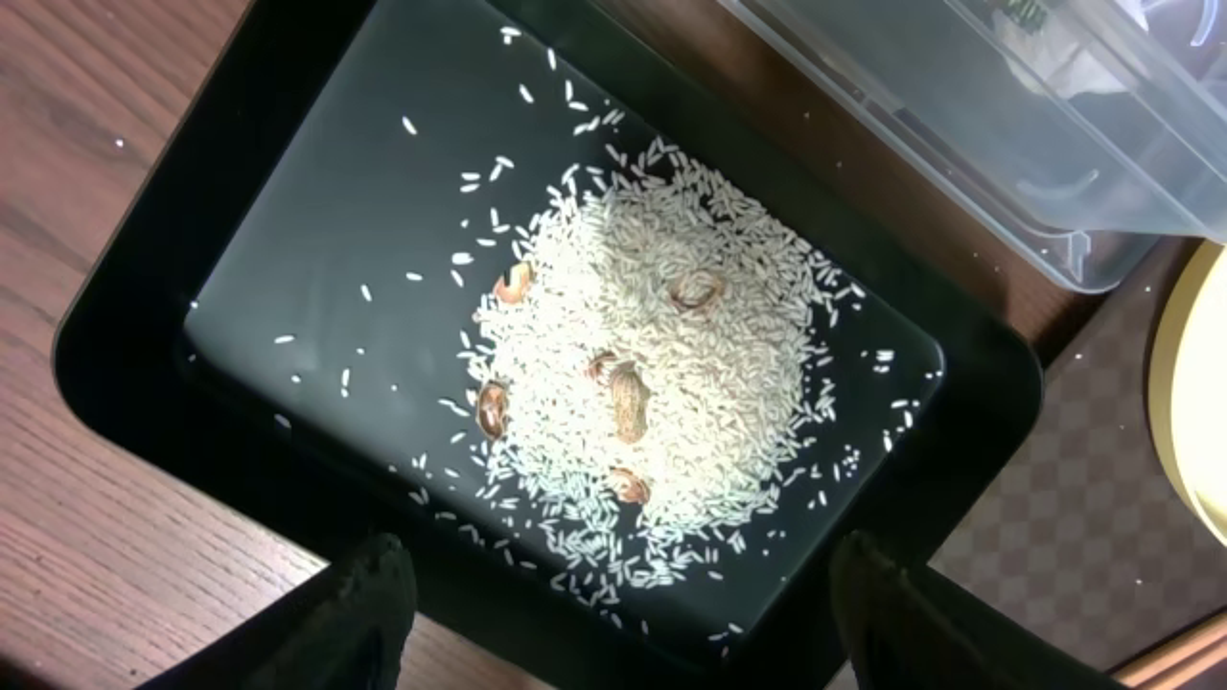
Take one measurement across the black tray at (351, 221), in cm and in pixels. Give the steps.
Actual size ≈ 27.1 cm
Opposite edges: (184, 124), (917, 557)
Size in the image = √((917 - 184)² + (557 - 124)²) = 851 px
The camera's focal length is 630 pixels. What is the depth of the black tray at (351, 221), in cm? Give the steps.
Depth = focal length × actual size / size in the image = 630 × 27.1 / 851 = 20.1 cm
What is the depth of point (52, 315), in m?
0.216
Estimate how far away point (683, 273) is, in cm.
22.5
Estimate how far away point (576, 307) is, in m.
0.225
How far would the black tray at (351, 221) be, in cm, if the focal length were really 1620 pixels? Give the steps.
Depth = focal length × actual size / size in the image = 1620 × 27.1 / 851 = 51.6 cm
